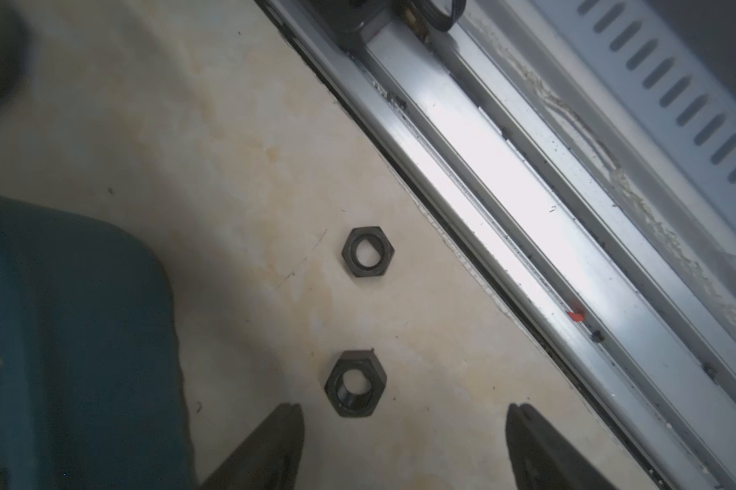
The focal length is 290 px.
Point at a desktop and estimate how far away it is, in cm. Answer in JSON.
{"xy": [242, 112], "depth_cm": 14.0}
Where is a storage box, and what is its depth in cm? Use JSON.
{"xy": [66, 310], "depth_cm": 8.4}
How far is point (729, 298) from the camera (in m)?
0.131
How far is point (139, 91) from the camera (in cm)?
14.0
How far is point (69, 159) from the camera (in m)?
0.139
